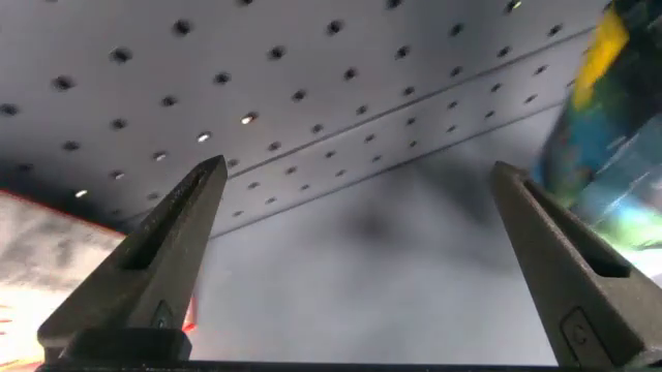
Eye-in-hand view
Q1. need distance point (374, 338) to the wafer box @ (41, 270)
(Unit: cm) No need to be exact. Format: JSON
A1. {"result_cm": 16}

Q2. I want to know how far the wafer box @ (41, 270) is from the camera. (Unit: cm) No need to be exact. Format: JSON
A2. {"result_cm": 14}

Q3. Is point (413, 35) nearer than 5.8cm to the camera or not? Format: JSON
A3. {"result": false}

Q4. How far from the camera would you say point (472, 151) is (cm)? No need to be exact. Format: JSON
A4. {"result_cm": 22}

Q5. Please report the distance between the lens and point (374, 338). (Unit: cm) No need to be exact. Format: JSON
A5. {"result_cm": 18}

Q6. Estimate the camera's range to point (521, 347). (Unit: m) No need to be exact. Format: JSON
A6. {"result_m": 0.16}

